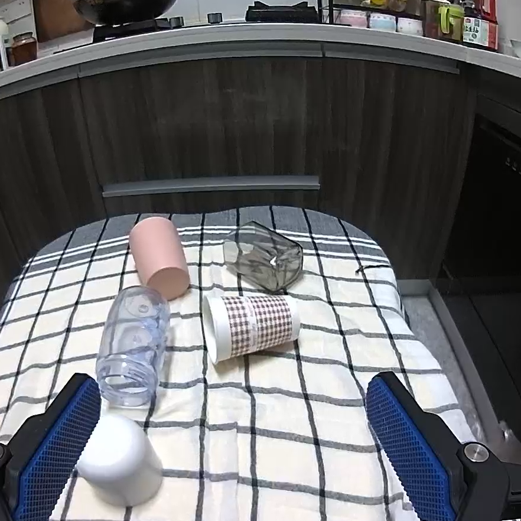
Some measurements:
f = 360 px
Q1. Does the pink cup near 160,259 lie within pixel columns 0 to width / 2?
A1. Yes

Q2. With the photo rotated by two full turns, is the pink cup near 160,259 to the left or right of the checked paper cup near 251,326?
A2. Left

